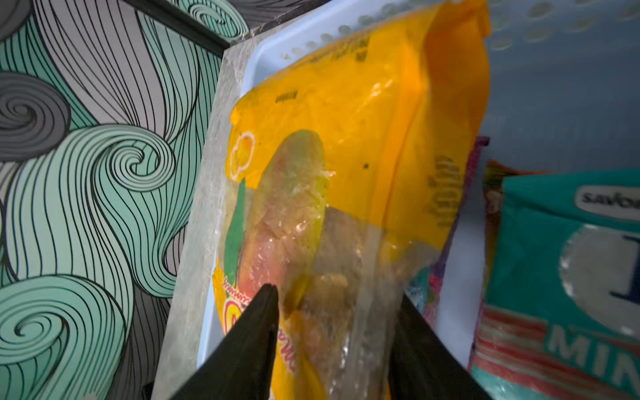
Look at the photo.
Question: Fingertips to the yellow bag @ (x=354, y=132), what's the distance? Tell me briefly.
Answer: Around 0.074 m, I'd say.

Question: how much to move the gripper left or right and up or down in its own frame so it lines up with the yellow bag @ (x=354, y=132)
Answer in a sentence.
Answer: Move the gripper 0.010 m to the right and 0.073 m up.

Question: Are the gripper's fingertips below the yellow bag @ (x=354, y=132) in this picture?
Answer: Yes.

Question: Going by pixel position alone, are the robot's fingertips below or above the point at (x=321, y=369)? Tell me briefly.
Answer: In the image, the robot's fingertips are above the point at (x=321, y=369).

